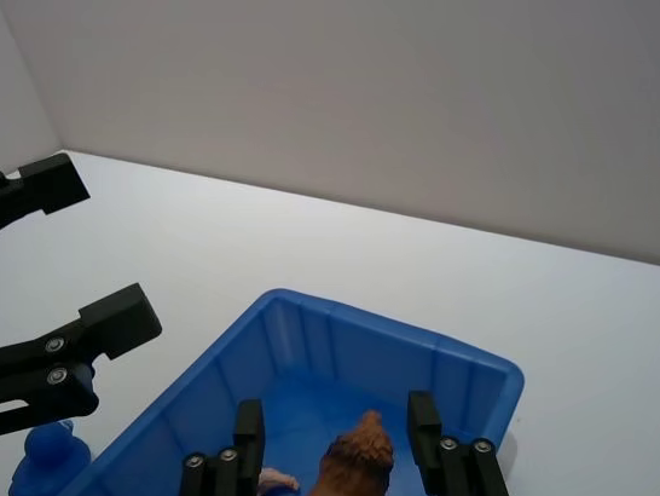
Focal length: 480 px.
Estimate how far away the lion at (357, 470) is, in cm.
20.3
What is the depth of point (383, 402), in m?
0.335
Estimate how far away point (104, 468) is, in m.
0.243
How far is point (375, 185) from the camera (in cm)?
52.7
